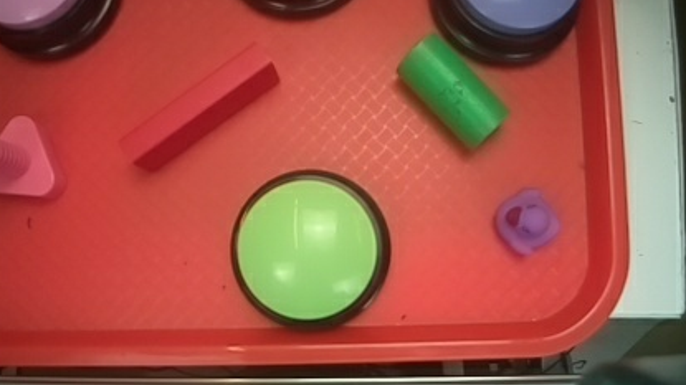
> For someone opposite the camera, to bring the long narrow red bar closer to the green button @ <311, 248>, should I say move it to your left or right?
left
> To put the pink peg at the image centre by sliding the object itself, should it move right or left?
right
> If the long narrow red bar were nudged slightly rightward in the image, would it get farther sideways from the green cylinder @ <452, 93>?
no
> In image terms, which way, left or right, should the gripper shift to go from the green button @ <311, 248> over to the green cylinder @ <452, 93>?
right
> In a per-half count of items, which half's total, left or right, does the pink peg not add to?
right
